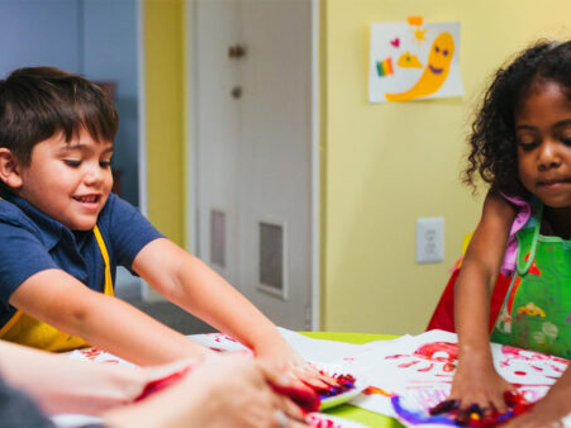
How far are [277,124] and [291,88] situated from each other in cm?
15

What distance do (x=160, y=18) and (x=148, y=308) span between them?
1.15 metres

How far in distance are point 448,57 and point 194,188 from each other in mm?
1505

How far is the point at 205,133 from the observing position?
9.51 feet

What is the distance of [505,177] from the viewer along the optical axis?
2.67 ft

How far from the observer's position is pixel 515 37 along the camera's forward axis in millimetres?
1745

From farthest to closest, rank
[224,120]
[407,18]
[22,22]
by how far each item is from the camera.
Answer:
[22,22] > [224,120] > [407,18]

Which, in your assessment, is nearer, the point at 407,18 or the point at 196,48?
the point at 407,18

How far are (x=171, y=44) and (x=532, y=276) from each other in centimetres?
239

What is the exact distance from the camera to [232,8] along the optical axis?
2.60 meters

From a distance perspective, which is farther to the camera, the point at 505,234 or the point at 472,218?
the point at 472,218

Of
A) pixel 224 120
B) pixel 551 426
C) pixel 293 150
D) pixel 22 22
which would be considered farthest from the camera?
pixel 22 22

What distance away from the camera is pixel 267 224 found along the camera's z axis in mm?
2333

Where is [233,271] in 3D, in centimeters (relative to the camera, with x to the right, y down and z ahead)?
(-19, 21, 270)

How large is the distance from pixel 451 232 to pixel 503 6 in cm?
56

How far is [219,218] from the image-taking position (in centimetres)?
284

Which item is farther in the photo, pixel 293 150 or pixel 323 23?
pixel 293 150

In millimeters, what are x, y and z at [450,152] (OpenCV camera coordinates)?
(404, -151, 1768)

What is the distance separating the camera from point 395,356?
77 centimetres

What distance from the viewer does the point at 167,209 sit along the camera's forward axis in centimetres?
303

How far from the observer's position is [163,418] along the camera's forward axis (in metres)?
0.44

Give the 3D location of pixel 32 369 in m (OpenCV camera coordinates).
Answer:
(-0.19, 0.12, 0.55)

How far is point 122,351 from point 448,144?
1258mm
